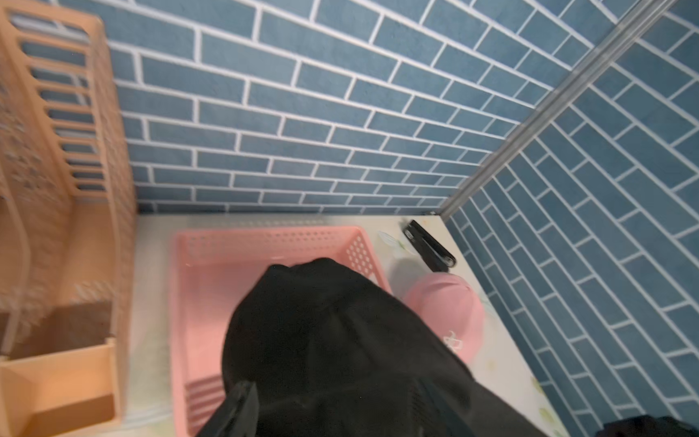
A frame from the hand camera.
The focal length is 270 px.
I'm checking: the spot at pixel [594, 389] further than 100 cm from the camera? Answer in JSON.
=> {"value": false}
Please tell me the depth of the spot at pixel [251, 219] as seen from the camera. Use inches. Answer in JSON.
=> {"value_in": 22.1}
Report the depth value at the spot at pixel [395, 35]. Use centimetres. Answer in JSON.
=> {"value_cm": 40.3}
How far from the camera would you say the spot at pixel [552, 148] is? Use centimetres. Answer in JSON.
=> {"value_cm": 66.4}
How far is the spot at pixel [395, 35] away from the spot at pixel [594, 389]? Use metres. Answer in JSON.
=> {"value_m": 0.762}
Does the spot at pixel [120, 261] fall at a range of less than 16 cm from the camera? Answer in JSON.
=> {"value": false}
